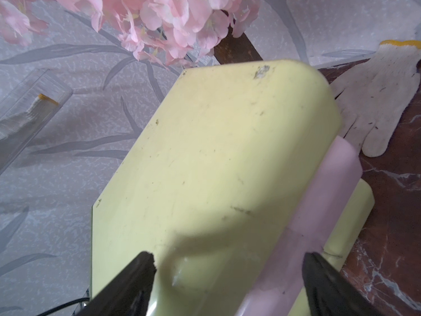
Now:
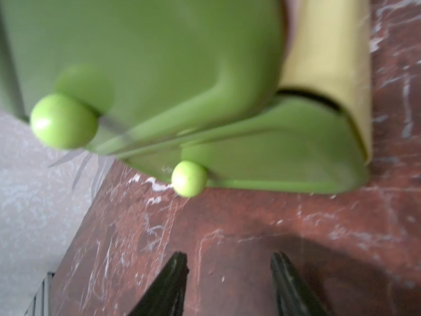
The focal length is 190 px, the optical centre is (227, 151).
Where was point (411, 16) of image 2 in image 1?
[388, 301]
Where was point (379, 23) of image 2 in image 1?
[371, 285]
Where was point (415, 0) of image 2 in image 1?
[393, 289]
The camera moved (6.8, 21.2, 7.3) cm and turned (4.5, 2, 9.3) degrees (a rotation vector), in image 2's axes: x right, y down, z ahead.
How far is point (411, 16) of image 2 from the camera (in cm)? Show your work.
Same point in image 1: (388, 301)
Lens distortion: small, but non-square pixels can throw off triangulation
Depth ≈ 11.9 cm
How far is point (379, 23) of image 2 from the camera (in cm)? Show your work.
Same point in image 1: (371, 285)
Lens distortion: small, but non-square pixels can throw off triangulation
Depth ≈ 13.3 cm
